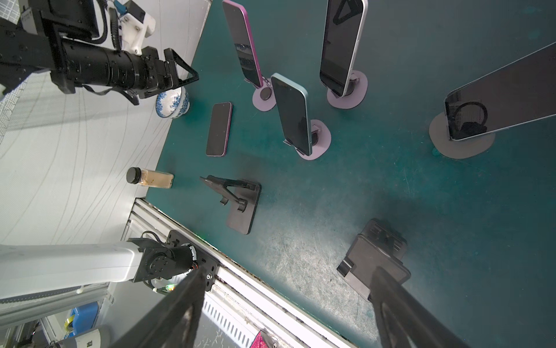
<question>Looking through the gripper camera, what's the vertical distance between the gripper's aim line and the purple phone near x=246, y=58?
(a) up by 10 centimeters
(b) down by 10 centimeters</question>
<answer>a</answer>
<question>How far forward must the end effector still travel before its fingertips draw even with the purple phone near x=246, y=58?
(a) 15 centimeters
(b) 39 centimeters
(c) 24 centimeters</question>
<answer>b</answer>
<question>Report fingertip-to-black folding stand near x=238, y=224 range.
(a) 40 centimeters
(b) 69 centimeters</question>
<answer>a</answer>
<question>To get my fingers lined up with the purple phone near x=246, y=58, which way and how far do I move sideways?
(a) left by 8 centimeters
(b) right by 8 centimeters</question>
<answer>a</answer>
